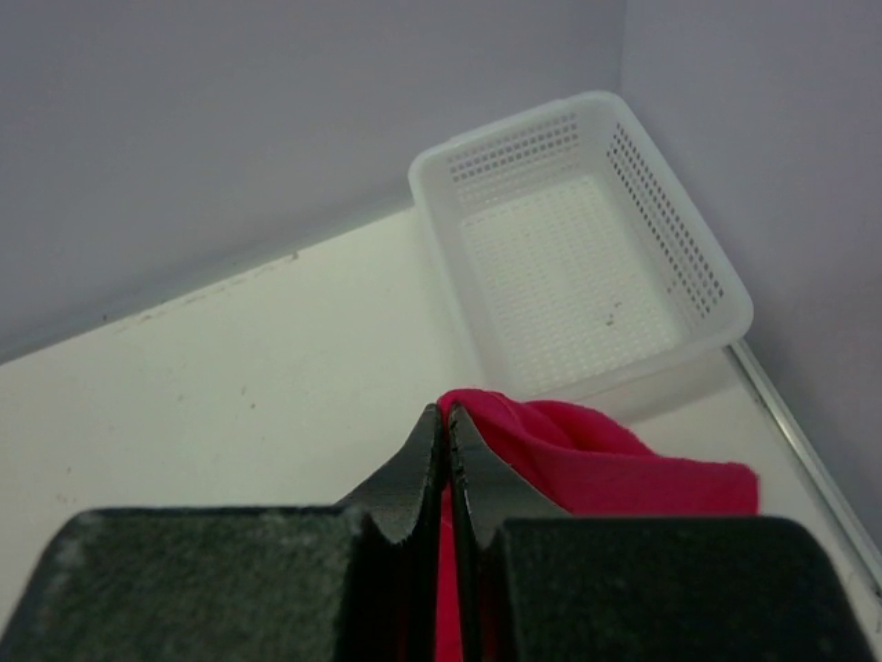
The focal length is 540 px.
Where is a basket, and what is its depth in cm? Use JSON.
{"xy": [589, 276], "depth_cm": 64.2}
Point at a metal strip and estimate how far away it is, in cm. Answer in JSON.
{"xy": [859, 544], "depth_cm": 48.7}
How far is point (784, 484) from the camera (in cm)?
51.0
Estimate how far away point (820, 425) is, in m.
0.532
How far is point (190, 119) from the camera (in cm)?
58.4
